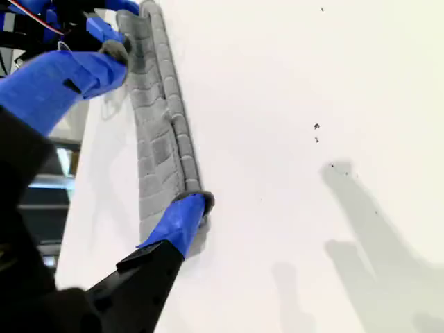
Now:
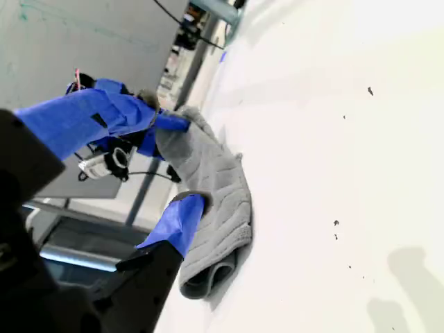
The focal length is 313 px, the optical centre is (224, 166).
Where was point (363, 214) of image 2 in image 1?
[349, 121]
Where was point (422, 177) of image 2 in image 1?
[414, 82]
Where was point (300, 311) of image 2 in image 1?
[285, 212]
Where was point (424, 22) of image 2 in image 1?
out of view
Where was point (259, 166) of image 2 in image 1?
[218, 70]
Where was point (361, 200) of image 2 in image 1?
[346, 106]
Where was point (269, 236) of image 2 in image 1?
[243, 146]
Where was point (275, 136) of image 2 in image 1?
[235, 34]
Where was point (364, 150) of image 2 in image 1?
[348, 53]
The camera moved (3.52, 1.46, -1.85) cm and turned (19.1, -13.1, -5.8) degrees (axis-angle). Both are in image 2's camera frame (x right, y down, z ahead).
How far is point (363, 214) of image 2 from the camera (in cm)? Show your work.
In image 1: (349, 121)
Lens distortion: small
Without the rotation = (349, 121) rotated by (-19.1, 13.1, 5.8) degrees = (444, 247)
Parallax in x = 444 - 363 = 81 px
Pixels from centre = 444 - 224 = 220 px
Depth = (focal length * move right - pixels from centre * move ahead) / parallax = (313 * 3.52 - 220 * (-1.85)) / 81 = (1101.76 - (-407)) / 81 = 1508.76 / 81 = 18.6 cm
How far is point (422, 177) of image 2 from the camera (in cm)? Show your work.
In image 1: (414, 82)
Lens distortion: small
Without the rotation = (414, 82) rotated by (-19.1, 13.1, 5.8) degrees = (527, 210)
Parallax in x = 527 - 422 = 105 px
Pixels from centre = 527 - 224 = 303 px
Depth = (focal length * move right - pixels from centre * move ahead) / parallax = (313 * 3.52 - 303 * (-1.85)) / 105 = (1101.76 - (-560.55)) / 105 = 1662.31 / 105 = 15.8 cm
